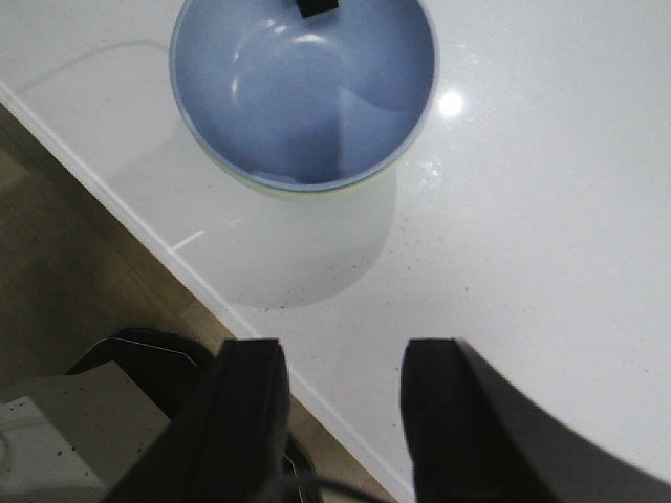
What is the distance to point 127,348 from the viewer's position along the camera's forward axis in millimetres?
977

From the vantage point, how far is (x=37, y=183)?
126.1cm

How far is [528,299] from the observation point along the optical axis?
0.984ft

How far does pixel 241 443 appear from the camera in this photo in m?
0.081

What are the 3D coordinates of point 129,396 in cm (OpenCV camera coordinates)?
(-32.9, 25.5, 84.4)

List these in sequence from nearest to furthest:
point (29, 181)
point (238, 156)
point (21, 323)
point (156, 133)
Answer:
point (238, 156) → point (156, 133) → point (21, 323) → point (29, 181)

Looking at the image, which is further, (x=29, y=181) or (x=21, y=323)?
(x=29, y=181)

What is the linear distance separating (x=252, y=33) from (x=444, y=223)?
159mm

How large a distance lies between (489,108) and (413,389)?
0.908 ft

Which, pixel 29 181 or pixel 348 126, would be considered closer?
pixel 348 126

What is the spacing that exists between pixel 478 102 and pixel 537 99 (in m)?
0.038

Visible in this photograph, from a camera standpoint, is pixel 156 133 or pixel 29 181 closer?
pixel 156 133

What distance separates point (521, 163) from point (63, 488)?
0.606m

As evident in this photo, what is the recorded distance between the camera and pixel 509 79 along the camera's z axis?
34.3cm

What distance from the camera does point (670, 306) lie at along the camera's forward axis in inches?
11.70

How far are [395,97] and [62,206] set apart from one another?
116.5 centimetres

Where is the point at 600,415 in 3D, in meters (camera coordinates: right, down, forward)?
(0.145, 0.095, 0.281)

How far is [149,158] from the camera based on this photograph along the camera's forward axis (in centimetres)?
33.1

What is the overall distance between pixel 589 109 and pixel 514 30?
7.4 centimetres

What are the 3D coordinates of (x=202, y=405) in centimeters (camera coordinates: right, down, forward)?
(-2.2, 2.9, 9.0)

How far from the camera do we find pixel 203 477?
0.074 metres

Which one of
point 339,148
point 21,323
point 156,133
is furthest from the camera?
point 21,323

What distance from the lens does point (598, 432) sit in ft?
0.915
